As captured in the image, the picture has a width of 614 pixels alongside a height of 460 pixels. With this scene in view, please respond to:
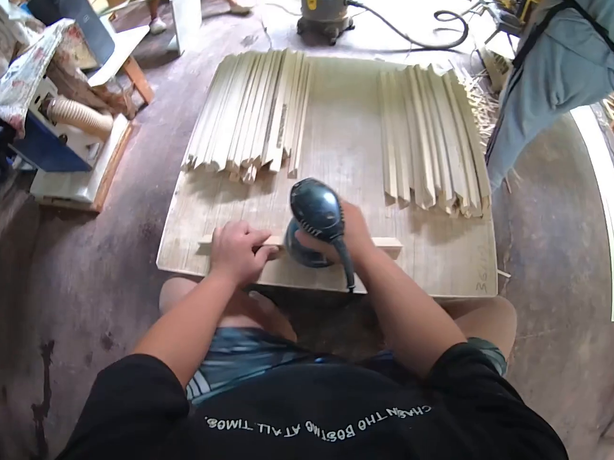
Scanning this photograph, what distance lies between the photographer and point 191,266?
0.574 metres

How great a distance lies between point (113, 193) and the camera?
1.286m

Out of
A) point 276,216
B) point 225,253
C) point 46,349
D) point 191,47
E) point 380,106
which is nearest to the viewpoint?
point 225,253

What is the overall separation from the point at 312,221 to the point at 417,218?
0.904ft

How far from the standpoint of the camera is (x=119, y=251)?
1161 millimetres

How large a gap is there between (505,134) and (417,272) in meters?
0.668

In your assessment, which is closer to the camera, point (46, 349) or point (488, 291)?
point (488, 291)

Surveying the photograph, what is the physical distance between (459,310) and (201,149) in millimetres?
657

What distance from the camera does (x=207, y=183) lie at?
62.3 cm

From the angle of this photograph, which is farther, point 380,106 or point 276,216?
point 380,106

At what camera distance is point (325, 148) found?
65.1cm

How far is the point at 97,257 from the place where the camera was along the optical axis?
3.770 ft

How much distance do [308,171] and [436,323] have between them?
1.359 feet

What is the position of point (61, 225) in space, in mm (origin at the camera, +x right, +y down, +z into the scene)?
(-1374, -20, 1216)

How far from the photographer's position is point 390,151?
63.1 cm

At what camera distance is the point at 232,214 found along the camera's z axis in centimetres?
61.1

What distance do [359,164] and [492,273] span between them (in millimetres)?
384

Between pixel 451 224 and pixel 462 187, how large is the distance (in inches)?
3.41

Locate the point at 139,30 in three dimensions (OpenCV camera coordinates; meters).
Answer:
(-0.995, -1.233, 1.251)

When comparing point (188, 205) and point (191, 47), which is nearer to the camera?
point (188, 205)

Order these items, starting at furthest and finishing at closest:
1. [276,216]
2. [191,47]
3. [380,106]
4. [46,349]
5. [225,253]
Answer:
[191,47]
[46,349]
[380,106]
[276,216]
[225,253]

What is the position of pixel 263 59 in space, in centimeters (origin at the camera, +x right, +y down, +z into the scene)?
(-11.0, -46.8, 69.4)

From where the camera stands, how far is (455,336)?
0.364 metres
